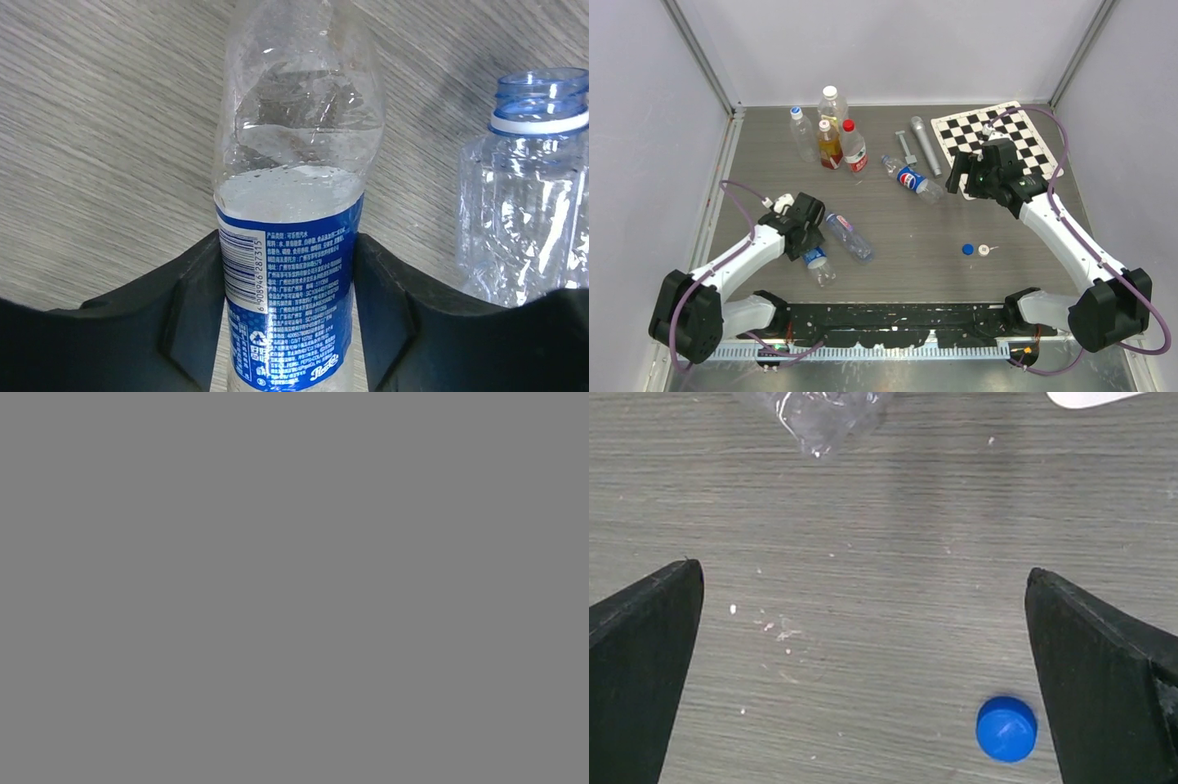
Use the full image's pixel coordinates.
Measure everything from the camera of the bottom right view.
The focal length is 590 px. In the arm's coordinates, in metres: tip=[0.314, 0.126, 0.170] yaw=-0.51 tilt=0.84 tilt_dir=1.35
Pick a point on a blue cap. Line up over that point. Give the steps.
Blue cap: at (1008, 728)
Spot straight below the gripper: (960, 520)
Error right in the image ≈ 0.027 m
Error up in the image ≈ -0.102 m
Image right, in the arm's axes = (cos(yaw), sin(yaw)) = (cos(-0.51), sin(-0.51)) = (0.873, -0.488)
Image up, in the arm's axes = (-sin(yaw), cos(yaw)) = (0.488, 0.873)
Move = error right × image right + error up × image up = 0.027 × (0.873, -0.488) + (-0.102) × (0.488, 0.873) = (-0.026, -0.102) m
Goal = tip + move = (0.314, 0.126) + (-0.026, -0.102) = (0.288, 0.024) m
Distance to move = √((-0.026)² + (-0.102)²) = 0.105 m
Lined up before the move (within 0.02 m)? 0.105 ≥ 0.02, so no
